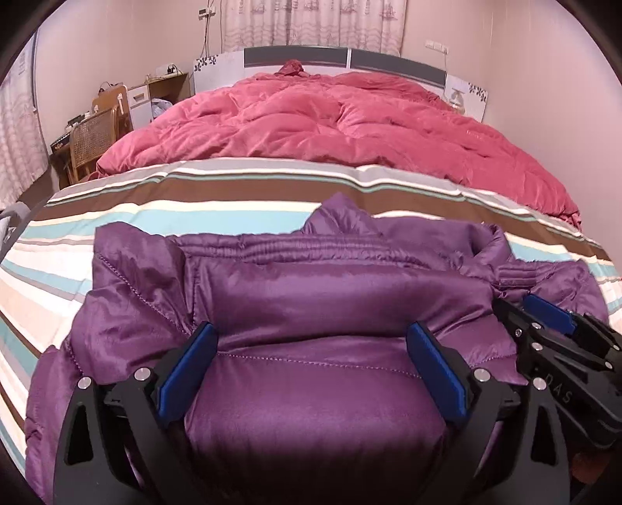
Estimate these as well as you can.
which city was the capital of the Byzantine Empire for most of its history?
Constantinople
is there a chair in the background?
yes, on the left
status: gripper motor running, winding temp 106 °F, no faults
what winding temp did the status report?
106 °F
Now find how far the headboard at column 342, row 58 is from the striped bedsheet at column 194, row 218. A rough figure will do.
~214 centimetres.
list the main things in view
bed, duvet, striped sheet, purple jacket, chair, desk, curtains, gripper
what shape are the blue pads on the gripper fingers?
They're long, narrow rectangular strips.
Depth reading at the striped bedsheet at column 194, row 218? A rough figure will do.
~22 centimetres.
